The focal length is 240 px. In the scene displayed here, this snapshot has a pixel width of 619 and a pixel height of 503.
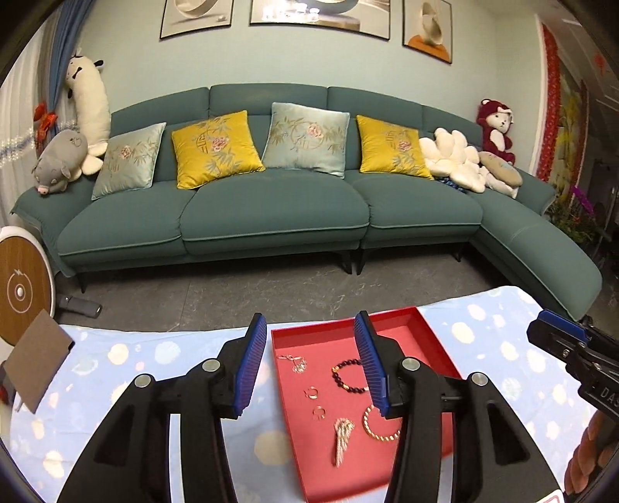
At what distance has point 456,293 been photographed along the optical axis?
102.7 centimetres

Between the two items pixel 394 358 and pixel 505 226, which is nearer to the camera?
pixel 394 358

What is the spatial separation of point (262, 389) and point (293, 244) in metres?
0.62

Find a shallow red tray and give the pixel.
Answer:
(433, 333)

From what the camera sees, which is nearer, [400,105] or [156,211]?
[156,211]

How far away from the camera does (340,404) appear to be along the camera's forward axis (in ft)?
0.91

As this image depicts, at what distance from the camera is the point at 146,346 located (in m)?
0.31

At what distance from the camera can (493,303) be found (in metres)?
0.43

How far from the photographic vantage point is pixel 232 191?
34.96 inches

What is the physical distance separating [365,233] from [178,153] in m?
0.96

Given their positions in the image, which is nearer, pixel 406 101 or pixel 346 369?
pixel 346 369

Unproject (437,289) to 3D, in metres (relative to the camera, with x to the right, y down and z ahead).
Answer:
(0.613, 0.144, 1.045)

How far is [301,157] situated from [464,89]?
5.387 ft

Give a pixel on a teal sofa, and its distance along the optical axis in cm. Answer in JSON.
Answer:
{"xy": [271, 201], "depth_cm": 84.4}

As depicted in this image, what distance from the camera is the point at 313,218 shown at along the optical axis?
83.5 cm

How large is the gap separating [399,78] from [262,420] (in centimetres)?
191.4

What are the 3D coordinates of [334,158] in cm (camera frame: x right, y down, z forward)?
(11.6, -50.3, 110.7)

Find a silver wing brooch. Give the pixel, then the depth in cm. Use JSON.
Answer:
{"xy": [342, 439], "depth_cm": 22.5}

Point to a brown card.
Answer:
(37,360)

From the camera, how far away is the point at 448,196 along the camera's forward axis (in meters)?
1.00

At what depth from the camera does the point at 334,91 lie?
3.922 ft
